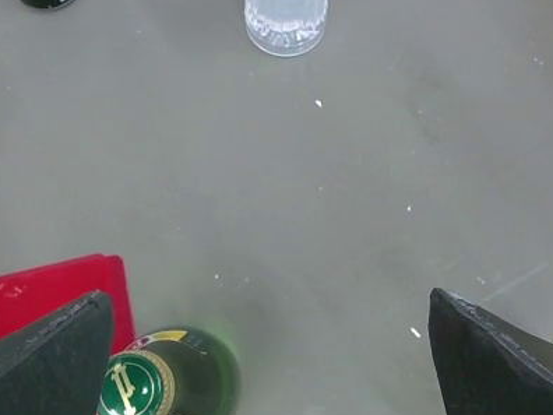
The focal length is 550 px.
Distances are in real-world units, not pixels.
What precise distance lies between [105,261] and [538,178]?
0.325m

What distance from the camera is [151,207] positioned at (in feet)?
1.301

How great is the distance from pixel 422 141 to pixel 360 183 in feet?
0.195

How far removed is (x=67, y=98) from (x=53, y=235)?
0.110m

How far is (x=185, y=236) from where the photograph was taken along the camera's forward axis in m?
0.390

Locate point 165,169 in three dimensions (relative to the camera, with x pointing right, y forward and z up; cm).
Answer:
(-8.3, 40.6, 2.8)

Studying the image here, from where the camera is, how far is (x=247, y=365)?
1.194ft

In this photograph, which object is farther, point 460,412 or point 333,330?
point 333,330

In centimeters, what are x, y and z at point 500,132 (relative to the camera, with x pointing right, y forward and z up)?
(17.2, 42.4, 5.8)

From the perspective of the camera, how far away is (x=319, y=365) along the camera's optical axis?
36.5 cm

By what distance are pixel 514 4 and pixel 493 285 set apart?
23.9 centimetres

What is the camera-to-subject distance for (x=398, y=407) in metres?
0.358

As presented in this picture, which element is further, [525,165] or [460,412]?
[525,165]

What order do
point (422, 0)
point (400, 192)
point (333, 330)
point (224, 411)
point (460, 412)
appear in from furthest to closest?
point (422, 0), point (400, 192), point (333, 330), point (224, 411), point (460, 412)

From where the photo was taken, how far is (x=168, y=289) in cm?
37.8

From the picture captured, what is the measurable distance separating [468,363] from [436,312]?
26mm

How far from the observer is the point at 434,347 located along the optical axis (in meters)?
0.142

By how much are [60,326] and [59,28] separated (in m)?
0.391

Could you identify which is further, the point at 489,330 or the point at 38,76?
the point at 38,76

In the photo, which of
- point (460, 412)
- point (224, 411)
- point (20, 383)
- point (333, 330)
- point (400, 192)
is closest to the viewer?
point (20, 383)

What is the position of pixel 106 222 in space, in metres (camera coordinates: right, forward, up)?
(-0.123, 0.392, -0.011)

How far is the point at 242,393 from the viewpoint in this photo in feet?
1.174

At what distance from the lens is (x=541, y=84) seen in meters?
0.438
